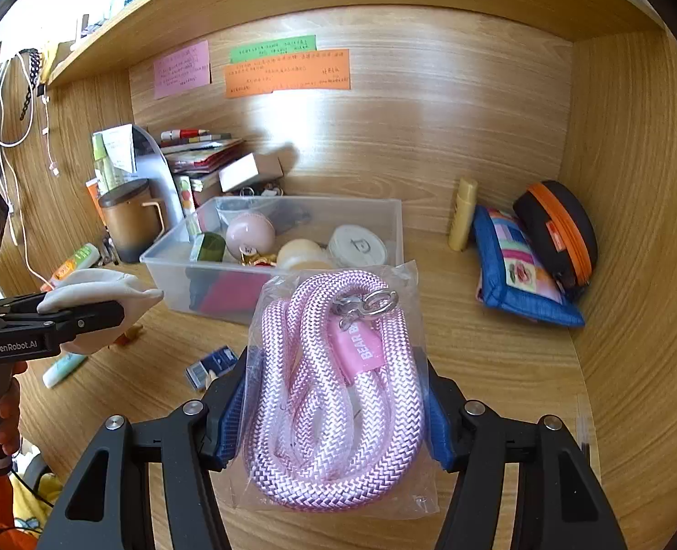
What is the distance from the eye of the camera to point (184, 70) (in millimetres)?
350

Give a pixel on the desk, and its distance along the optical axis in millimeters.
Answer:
[496,354], 235 millimeters

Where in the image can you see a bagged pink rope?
(332, 390)

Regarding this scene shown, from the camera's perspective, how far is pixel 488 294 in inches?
9.52

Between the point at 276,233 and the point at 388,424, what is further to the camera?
the point at 276,233

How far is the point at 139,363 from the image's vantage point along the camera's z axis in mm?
221

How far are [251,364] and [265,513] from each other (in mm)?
126

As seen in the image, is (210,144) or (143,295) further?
(210,144)

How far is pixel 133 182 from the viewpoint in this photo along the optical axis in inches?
13.72

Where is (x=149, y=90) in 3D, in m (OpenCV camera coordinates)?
(-0.373, -0.375, 0.379)

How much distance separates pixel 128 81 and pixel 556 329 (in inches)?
33.57

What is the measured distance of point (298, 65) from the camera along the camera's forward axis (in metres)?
0.32

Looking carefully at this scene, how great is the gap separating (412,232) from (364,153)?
141 millimetres

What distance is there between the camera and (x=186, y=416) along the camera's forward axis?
66mm

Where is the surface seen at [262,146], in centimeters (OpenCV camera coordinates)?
(-12.4, -21.2, 41.7)

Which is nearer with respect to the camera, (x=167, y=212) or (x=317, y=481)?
(x=317, y=481)

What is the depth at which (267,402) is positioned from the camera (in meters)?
0.09

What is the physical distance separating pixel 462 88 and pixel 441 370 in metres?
0.35

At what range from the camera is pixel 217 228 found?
14.95 inches
